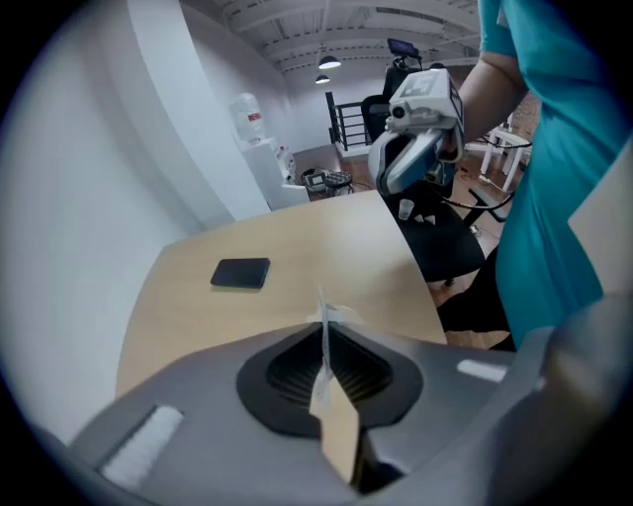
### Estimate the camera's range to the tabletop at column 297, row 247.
330 millimeters.

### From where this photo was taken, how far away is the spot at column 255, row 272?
302 millimeters.

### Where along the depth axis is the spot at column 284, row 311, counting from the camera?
244 millimeters.

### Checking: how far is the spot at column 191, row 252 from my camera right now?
429 millimeters.

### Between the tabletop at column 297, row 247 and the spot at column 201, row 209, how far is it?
804 millimeters.

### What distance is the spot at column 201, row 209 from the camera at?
741 millimeters.

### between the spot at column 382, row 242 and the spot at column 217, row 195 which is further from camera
The spot at column 217, row 195.

